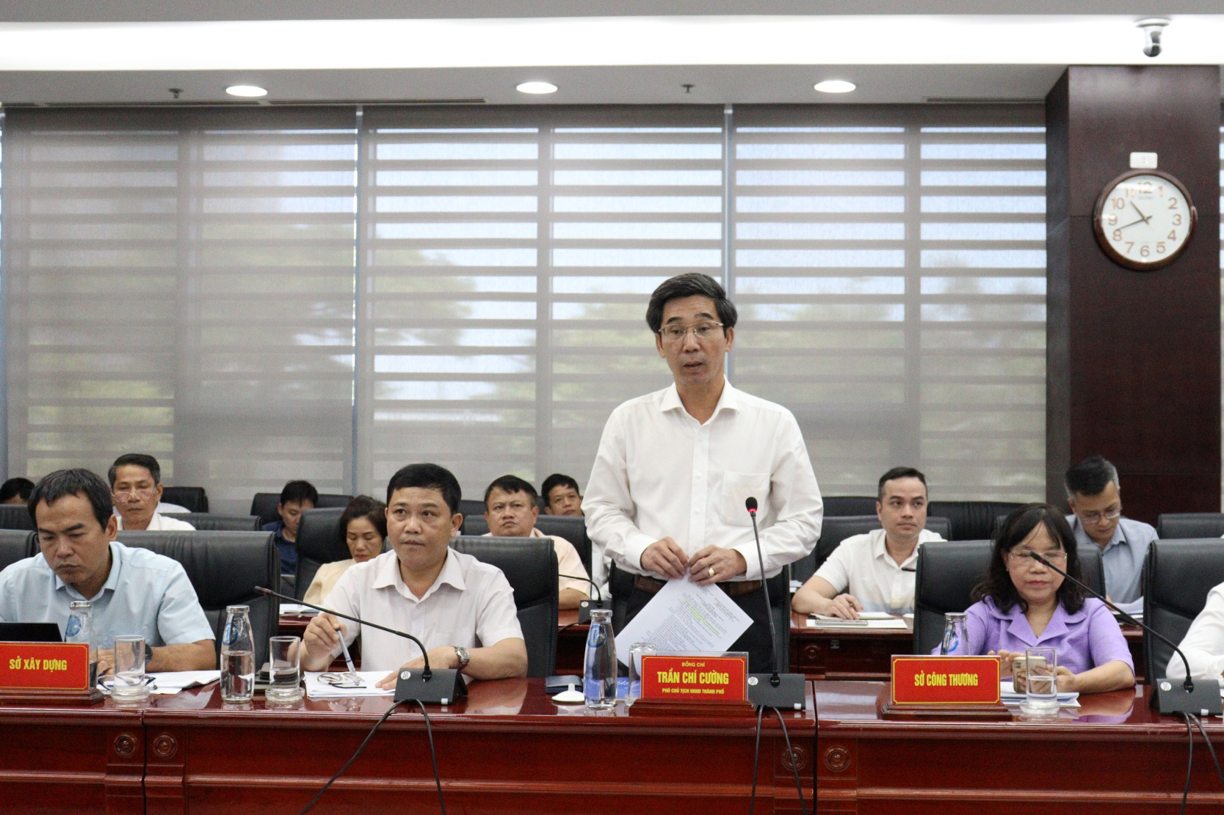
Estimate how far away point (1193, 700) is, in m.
1.884
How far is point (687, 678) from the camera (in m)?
1.849
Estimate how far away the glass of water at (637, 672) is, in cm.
197.9
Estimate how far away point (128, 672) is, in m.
1.979
